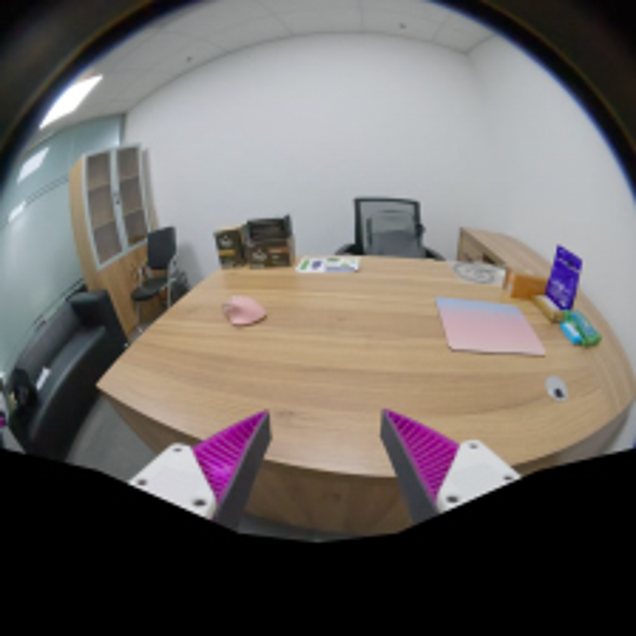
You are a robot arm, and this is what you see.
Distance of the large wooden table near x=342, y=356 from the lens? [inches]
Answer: 16.8 inches
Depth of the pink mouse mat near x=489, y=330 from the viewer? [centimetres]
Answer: 44.2 centimetres
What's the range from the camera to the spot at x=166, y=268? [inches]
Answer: 79.1 inches
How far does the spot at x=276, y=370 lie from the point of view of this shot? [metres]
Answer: 0.408 metres
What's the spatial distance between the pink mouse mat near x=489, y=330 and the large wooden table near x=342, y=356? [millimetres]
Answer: 331 millimetres
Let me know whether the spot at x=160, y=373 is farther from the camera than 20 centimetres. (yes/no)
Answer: yes
